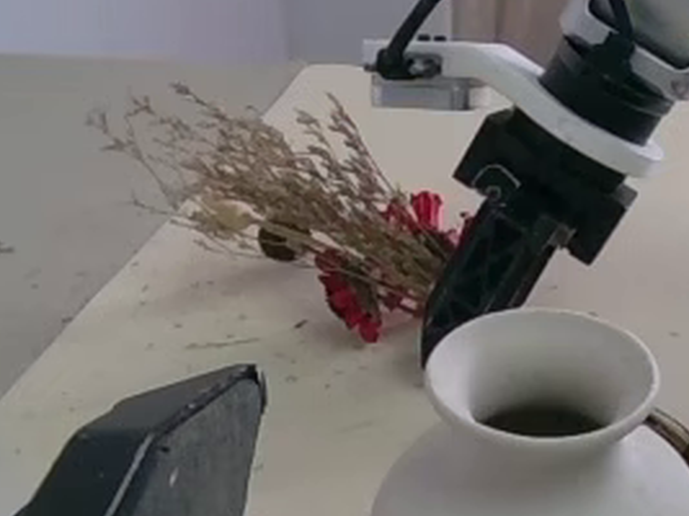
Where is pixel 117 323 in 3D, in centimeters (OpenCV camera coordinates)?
(-10.1, 3.1, 48.3)

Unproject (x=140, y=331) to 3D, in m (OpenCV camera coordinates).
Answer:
(-0.089, 0.034, 0.475)

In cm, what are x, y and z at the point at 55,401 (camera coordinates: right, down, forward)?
(-11.6, 5.9, 43.3)

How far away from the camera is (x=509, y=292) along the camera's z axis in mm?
386

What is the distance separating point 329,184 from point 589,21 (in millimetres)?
136

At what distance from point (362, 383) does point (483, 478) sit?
234 millimetres

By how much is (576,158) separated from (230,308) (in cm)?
18.7

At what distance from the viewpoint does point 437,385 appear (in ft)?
0.65

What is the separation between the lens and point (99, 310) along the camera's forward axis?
0.49m

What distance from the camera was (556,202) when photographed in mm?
379

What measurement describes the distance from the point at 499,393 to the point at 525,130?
0.18 metres

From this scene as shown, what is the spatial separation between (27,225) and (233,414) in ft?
1.68

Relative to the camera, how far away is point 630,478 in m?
0.19

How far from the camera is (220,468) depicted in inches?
3.61

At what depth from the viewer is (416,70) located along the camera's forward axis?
392mm

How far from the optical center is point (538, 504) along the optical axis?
0.19m

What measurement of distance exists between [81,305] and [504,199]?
0.22 m

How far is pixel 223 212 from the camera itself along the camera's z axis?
460mm
